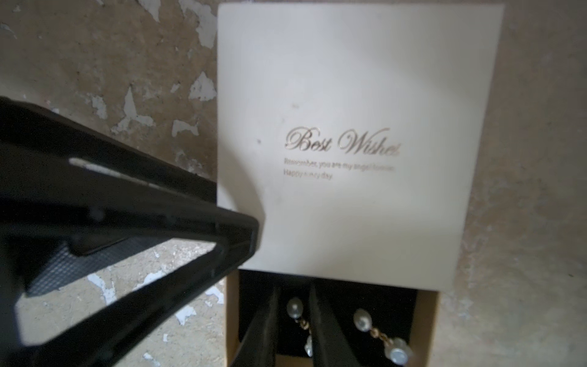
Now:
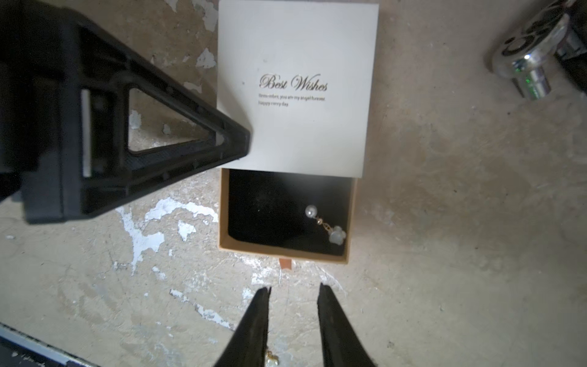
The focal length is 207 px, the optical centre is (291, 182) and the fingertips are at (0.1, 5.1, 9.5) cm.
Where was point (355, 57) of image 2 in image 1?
[453, 98]
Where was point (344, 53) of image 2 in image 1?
[432, 91]
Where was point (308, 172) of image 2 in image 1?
[358, 279]
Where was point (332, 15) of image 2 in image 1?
[418, 24]
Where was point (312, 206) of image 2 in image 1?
[364, 313]
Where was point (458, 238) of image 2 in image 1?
[569, 339]
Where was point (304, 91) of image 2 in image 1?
[359, 156]
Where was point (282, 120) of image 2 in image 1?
[322, 201]
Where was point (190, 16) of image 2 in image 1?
[178, 27]
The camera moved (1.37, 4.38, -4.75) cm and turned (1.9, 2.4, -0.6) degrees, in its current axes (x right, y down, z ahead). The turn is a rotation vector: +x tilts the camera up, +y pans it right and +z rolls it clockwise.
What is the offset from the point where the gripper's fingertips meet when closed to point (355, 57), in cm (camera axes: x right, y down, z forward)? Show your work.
In image 1: (453, 98)
Lens distortion: small
Without the rotation = (453, 98) rotated by (-1.9, -2.4, 0.6) degrees = (438, 110)
Disparity in x = 438 − 355 = 83 px
Pixels from centre = 438 − 291 = 147 px
Depth = (focal length × move right − pixels from centre × move ahead) ÷ disparity = (207 × 1.37 − 147 × (-4.75)) ÷ 83 = (283.59 − (-698.25)) ÷ 83 = 981.84 ÷ 83 = 11.8 cm
Right of the camera ≈ 3.7 cm
Down from the camera ≈ -6.7 cm
Offset = (right, down, depth) − fingertips = (3.7, -6.7, 11.8) − (0.1, 5.1, 9.5) = (3.6, -11.8, 2.3) cm
Between the fingers? no
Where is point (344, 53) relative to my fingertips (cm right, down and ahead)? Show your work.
In image 1: (432, 91)
Lens distortion: small
Without the rotation = (432, 91) rotated by (-1.9, -2.4, 0.6) degrees = (419, 103)
Disparity in x = 419 − 344 = 75 px
Pixels from centre = 419 − 291 = 128 px
Depth = (focal length × move right − pixels from centre × move ahead) ÷ disparity = (207 × 1.37 − 128 × (-4.75)) ÷ 75 = (283.59 − (-608)) ÷ 75 = 891.59 ÷ 75 = 11.9 cm
Right of the camera ≈ 3.0 cm
Down from the camera ≈ -7.0 cm
Offset = (right, down, depth) − fingertips = (3.0, -7.0, 11.9) − (0.1, 5.1, 9.5) = (2.9, -12.1, 2.4) cm
Between the fingers? no
